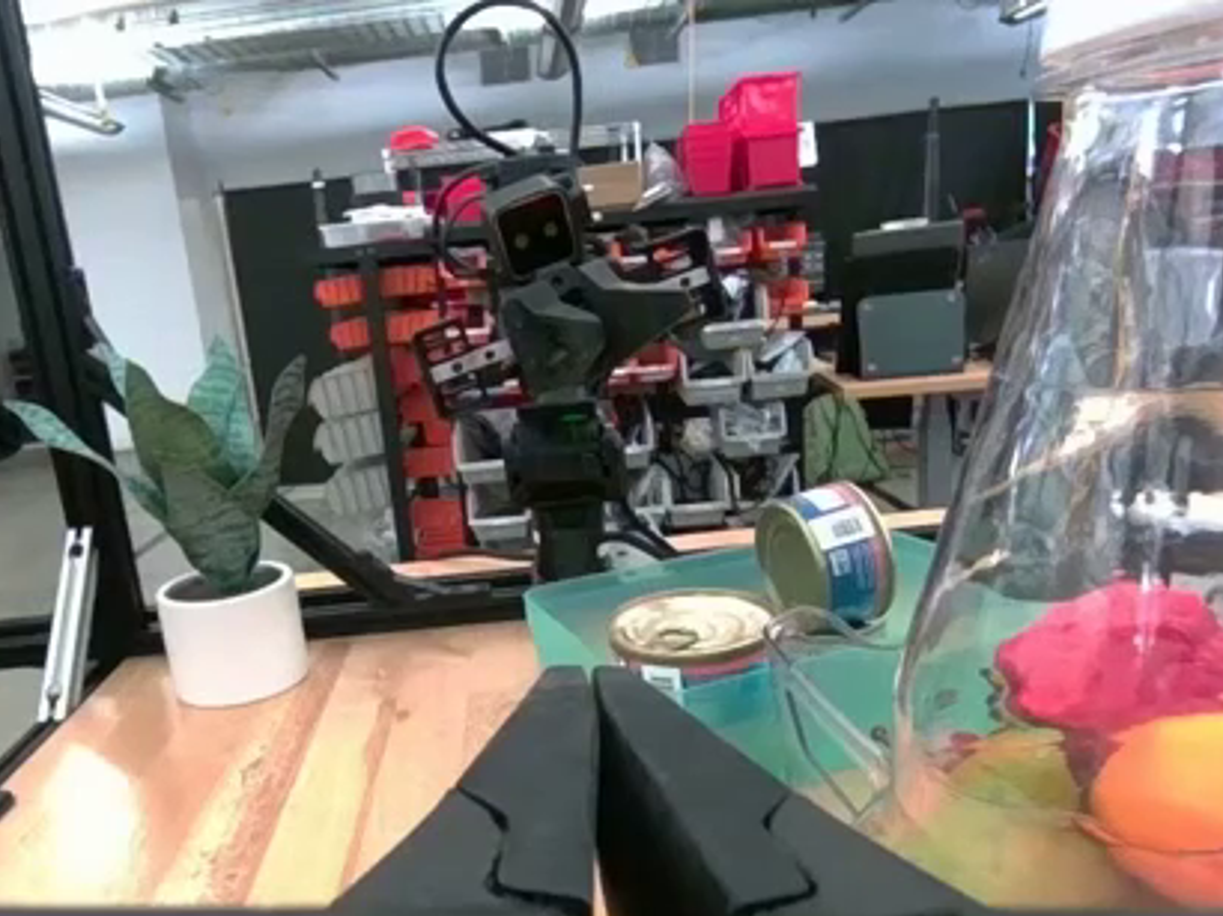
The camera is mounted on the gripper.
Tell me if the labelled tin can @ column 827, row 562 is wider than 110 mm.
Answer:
No
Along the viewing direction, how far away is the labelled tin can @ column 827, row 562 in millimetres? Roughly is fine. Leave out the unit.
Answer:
495
